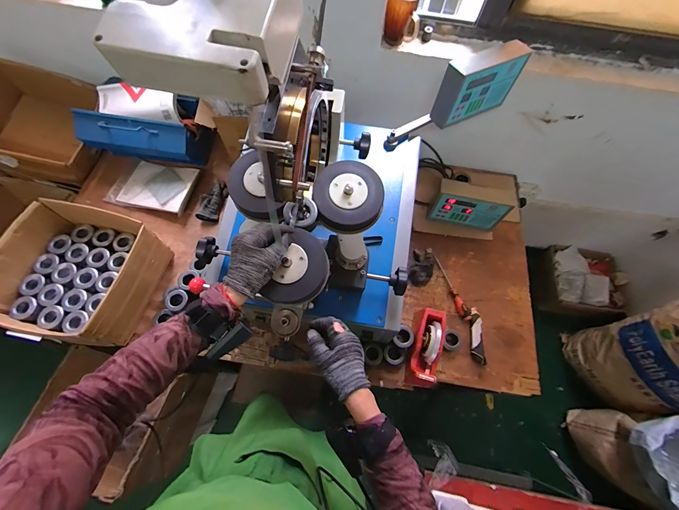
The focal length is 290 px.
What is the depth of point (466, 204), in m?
0.937
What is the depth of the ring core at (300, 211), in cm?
52.8
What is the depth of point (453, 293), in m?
0.920
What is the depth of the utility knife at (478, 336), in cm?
87.2
